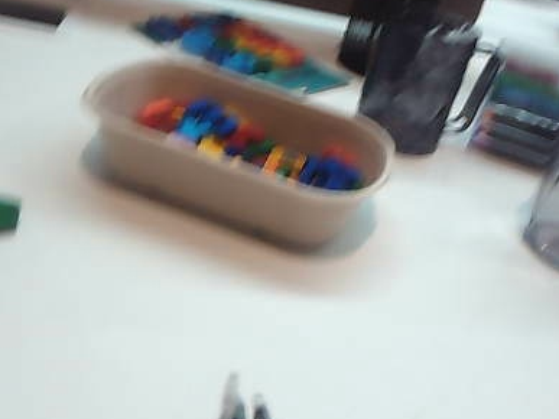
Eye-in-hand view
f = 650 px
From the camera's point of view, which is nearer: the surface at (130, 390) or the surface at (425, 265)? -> The closer one is the surface at (130, 390).
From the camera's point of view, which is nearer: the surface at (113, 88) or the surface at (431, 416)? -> The closer one is the surface at (431, 416).
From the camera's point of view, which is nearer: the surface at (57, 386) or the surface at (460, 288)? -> The closer one is the surface at (57, 386).
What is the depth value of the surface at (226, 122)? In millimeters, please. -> Roughly 430 millimetres.
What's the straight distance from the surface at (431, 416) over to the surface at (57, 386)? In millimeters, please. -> Just about 163 millimetres.
